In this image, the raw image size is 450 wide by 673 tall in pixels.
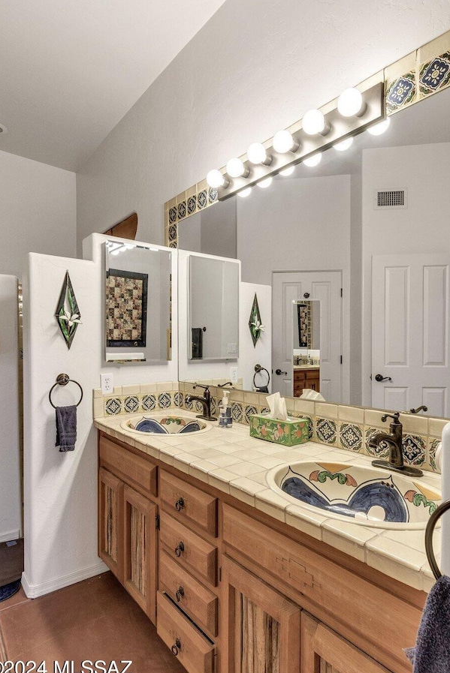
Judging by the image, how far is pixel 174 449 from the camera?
150cm

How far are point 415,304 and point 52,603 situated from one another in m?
2.17

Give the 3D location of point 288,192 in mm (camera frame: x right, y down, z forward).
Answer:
(281, -634, 1737)

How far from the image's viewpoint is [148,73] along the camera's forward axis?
2.59m

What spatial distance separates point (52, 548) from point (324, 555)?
1.72 m

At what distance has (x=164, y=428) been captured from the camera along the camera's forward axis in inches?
84.6

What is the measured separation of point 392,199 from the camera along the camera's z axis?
4.30ft

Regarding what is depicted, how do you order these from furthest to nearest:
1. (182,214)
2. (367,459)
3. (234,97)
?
(182,214), (234,97), (367,459)

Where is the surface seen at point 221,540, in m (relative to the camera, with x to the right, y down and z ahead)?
(-0.01, 0.64, 1.22)

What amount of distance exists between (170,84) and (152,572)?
8.87ft

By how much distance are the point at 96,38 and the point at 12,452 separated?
259cm

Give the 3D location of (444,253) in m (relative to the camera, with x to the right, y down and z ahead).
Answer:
(0.68, -0.26, 1.22)

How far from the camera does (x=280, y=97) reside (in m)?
1.75

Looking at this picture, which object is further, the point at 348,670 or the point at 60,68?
the point at 60,68

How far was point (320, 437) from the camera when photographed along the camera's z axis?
157 centimetres

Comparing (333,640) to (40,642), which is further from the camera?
(40,642)

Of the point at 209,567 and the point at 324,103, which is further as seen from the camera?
the point at 324,103

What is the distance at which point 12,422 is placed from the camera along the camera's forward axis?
102 inches

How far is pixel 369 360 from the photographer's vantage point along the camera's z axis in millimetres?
1406

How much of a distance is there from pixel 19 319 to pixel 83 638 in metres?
1.86

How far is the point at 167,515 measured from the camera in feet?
4.90

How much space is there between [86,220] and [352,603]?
3654mm

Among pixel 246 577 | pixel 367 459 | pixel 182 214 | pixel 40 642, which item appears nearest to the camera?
pixel 246 577
